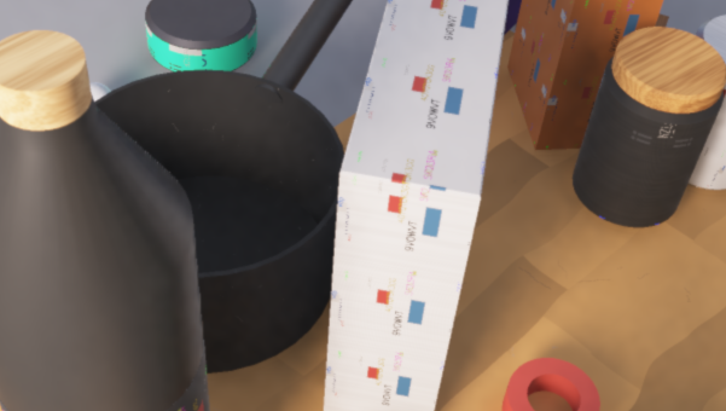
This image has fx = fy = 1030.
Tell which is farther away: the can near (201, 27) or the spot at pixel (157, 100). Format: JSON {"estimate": "can near (201, 27)"}
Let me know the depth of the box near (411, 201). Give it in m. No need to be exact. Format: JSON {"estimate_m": 0.45}
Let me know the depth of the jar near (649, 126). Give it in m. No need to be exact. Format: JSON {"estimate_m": 0.65}
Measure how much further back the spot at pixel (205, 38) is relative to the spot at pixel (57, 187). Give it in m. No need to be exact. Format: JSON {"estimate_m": 0.44}
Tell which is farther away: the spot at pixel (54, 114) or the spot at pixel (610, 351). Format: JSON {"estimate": "spot at pixel (610, 351)"}
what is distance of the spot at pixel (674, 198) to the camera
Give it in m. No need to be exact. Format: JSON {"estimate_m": 0.70}
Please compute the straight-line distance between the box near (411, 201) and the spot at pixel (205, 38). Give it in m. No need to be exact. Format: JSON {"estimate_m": 0.37}
